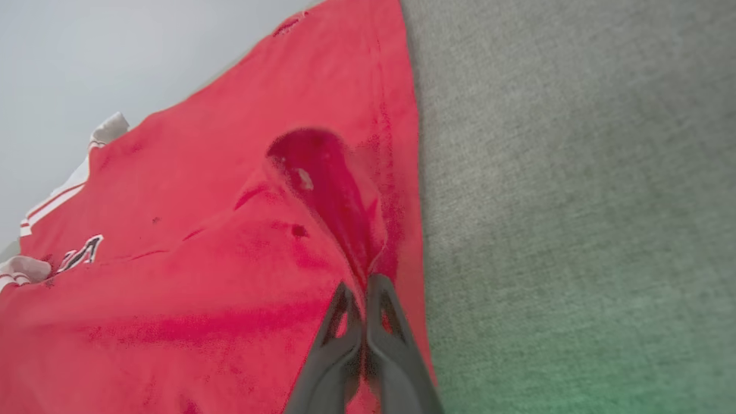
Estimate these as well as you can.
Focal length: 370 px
<question>Camera distance of the point at (468, 119)? [cm]</question>
<answer>16.7 centimeters.</answer>
<question>What distance is the point at (493, 83) from the camera at? [cm]</question>
<answer>16.8 centimeters.</answer>
<question>Determine the additional camera distance of the point at (158, 296) over the point at (575, 148). [cm]</question>
<answer>6.4 centimeters.</answer>
<question>Find the depth of the point at (118, 359). [cm]</question>
<answer>21.0 centimeters.</answer>
<question>Are the camera and the point at (387, 30) separated by more than 40 centimeters? (Y/N)</question>
<answer>N.</answer>
<question>Tell me how far into the scene the point at (355, 114) sits, measured from the camera. [cm]</question>
<answer>19.3 centimeters.</answer>
